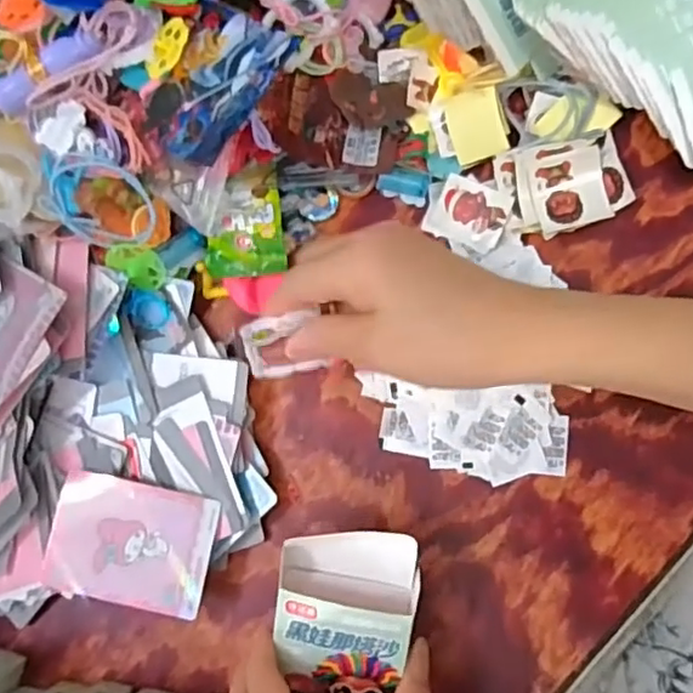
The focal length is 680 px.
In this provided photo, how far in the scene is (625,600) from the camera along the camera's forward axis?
1.125ft

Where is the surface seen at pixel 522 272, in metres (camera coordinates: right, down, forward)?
(0.096, -0.041, 0.366)

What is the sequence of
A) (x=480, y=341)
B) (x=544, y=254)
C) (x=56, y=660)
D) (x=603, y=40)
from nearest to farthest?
(x=480, y=341) < (x=603, y=40) < (x=544, y=254) < (x=56, y=660)

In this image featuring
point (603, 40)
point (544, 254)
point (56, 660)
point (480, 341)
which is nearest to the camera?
point (480, 341)

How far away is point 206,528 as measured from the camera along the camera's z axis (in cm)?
37.4

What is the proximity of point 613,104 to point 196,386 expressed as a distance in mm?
277

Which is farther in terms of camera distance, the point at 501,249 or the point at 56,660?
the point at 56,660

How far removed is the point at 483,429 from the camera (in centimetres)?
36.4

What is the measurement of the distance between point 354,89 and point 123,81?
0.123 meters

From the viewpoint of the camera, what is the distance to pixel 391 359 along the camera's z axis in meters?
0.286

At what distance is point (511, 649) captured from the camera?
0.355 metres

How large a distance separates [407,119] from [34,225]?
21.6 cm

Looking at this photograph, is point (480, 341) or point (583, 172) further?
point (583, 172)

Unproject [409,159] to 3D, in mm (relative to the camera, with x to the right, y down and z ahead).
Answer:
(36, -106, 384)

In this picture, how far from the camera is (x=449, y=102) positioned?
0.374m

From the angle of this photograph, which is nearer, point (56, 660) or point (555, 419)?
point (555, 419)

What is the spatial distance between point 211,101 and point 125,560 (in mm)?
244

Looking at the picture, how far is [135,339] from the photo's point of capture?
1.321 feet

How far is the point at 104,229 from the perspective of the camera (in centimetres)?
38.9

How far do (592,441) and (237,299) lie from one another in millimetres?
214

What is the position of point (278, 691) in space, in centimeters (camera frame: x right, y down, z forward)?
(-3.0, 15.5, 31.3)

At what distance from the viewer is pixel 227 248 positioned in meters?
0.388
